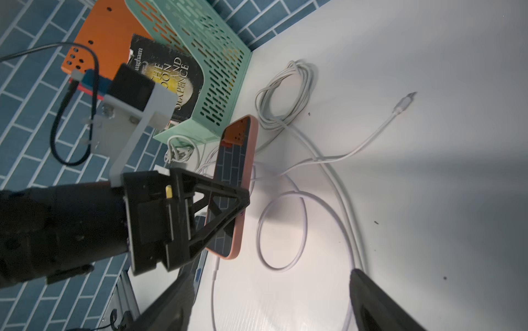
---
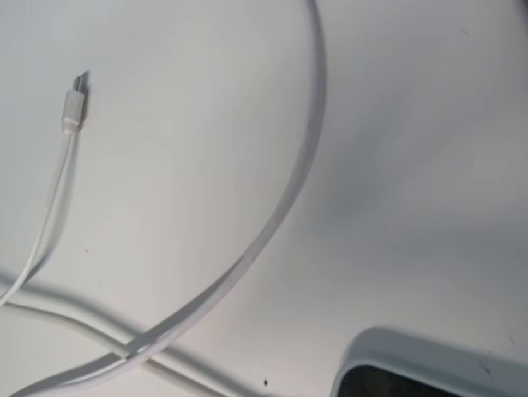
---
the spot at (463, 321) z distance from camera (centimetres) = 13.2
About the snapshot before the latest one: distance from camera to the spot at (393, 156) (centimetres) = 19.2
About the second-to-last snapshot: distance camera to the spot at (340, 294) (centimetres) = 18.0
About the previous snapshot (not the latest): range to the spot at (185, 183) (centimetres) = 14.3
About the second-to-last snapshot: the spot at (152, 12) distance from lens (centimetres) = 40.5
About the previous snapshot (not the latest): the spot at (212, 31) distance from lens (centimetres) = 43.8
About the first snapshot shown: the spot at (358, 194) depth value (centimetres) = 20.1
